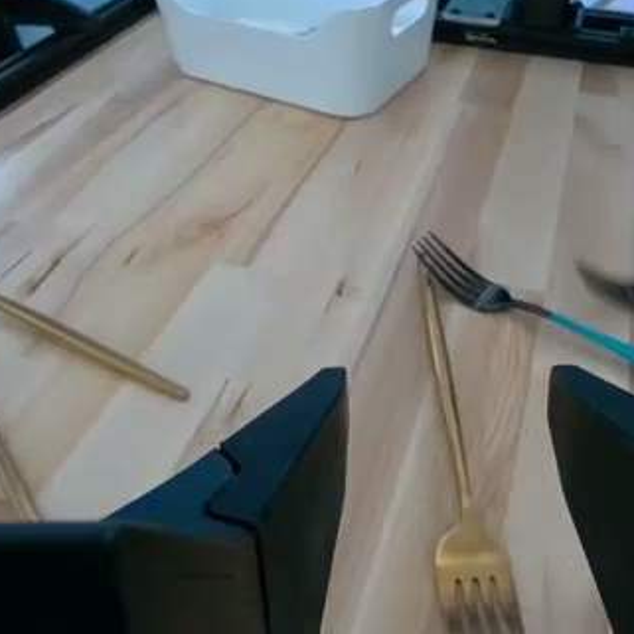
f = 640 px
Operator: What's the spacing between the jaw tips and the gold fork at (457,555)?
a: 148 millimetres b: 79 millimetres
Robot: a: 148 millimetres
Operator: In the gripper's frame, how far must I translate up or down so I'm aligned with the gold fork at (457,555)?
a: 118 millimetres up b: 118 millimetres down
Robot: b: 118 millimetres down
